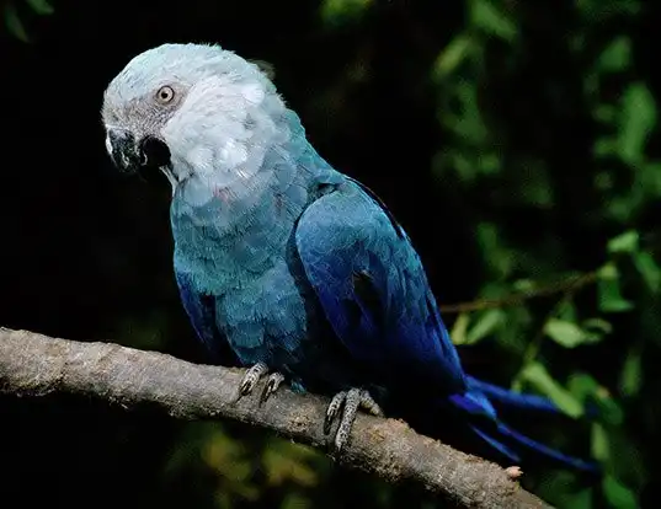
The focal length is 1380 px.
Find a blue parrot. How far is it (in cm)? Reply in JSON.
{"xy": [294, 255], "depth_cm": 63.0}
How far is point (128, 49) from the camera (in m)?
0.842
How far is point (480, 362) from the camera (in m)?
0.803
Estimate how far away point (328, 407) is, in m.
0.585
